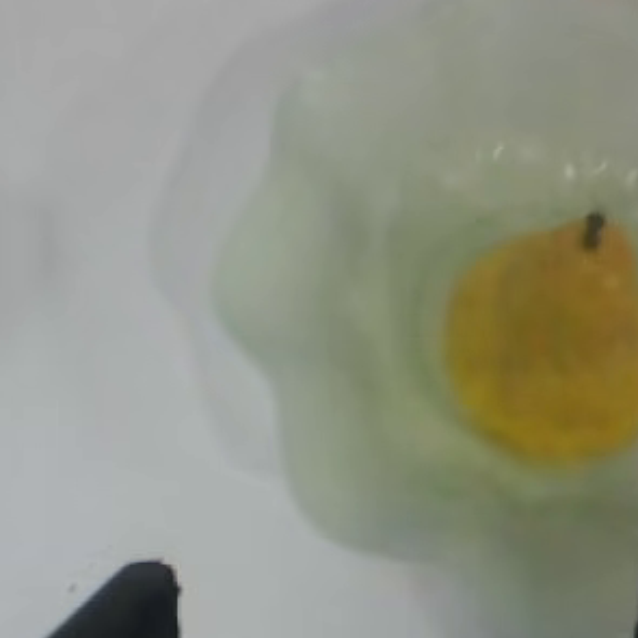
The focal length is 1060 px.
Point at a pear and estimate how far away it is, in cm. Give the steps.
Pixel: (554, 342)
Edges: (517, 239), (590, 458)
Size in pixels = sqrt((590 - 517)**2 + (458 - 239)**2) = 231 px
Actual size ~ 6.9 cm
Depth = focal length * actual size / size in pixels = 1060 * 6.9 / 231 = 31.7 cm
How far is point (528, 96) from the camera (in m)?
0.36
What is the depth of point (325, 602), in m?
0.33
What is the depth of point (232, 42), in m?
0.38
